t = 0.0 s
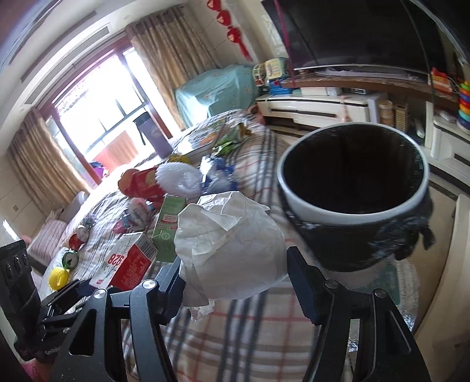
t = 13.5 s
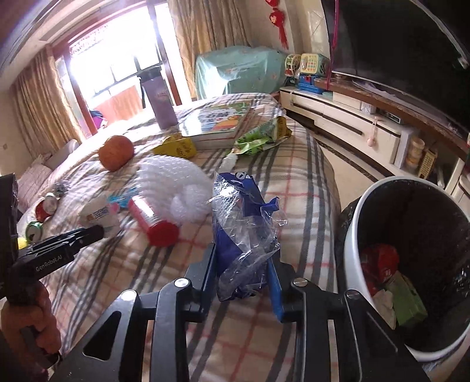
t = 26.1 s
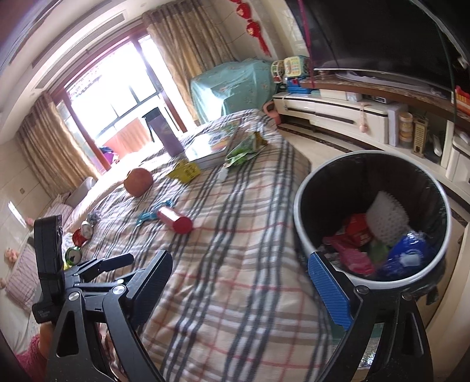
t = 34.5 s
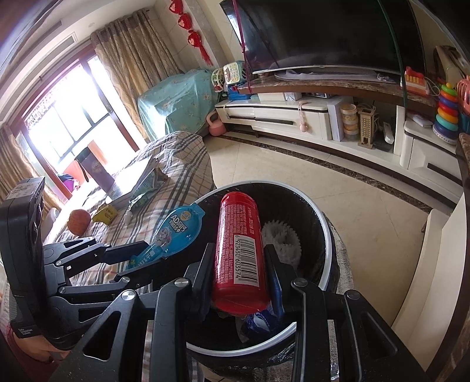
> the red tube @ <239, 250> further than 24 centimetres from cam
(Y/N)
N
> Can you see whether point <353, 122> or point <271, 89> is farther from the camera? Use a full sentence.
When point <353, 122> and point <271, 89> are compared by camera distance, the farther is point <271, 89>.
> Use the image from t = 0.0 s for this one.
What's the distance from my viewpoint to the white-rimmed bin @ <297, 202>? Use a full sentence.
The white-rimmed bin @ <297, 202> appears at a camera distance of 17.2 centimetres.
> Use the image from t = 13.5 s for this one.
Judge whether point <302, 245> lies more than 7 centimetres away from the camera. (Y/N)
Y
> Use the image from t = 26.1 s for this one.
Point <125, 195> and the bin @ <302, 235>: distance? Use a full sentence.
A straight line from point <125, 195> to the bin @ <302, 235> would be 59.0 centimetres long.
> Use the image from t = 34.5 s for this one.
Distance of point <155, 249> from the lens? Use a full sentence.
Point <155, 249> lies at roughly 15.9 centimetres from the camera.
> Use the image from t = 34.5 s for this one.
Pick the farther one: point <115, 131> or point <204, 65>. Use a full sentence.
Comparing how far point <115, 131> and point <204, 65> are from the camera, the farther is point <115, 131>.
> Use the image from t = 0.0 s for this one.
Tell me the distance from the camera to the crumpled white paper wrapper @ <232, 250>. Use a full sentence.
The depth at the crumpled white paper wrapper @ <232, 250> is 8.8 centimetres.
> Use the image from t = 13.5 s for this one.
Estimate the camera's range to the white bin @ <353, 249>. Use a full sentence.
The distance from the camera to the white bin @ <353, 249> is 11.2 centimetres.
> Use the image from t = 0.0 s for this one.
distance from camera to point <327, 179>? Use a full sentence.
The range from the camera to point <327, 179> is 29.0 centimetres.
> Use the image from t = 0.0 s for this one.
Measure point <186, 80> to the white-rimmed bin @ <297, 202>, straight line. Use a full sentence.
As the crow flies, point <186, 80> to the white-rimmed bin @ <297, 202> is 267.7 centimetres.
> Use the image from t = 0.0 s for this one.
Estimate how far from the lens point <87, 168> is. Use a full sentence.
From where the picture was taken, point <87, 168> is about 202.5 centimetres away.
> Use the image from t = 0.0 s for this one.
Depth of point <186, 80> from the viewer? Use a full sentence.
The distance from the camera to point <186, 80> is 207.0 centimetres.
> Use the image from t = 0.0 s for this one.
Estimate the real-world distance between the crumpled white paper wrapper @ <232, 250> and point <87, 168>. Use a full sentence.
A straight line from the crumpled white paper wrapper @ <232, 250> to point <87, 168> would be 307.3 centimetres long.
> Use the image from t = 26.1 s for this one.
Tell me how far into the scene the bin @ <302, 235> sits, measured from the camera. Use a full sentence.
In camera coordinates, the bin @ <302, 235> has a depth of 16.7 centimetres.
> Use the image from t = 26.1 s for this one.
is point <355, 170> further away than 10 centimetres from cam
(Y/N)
Y
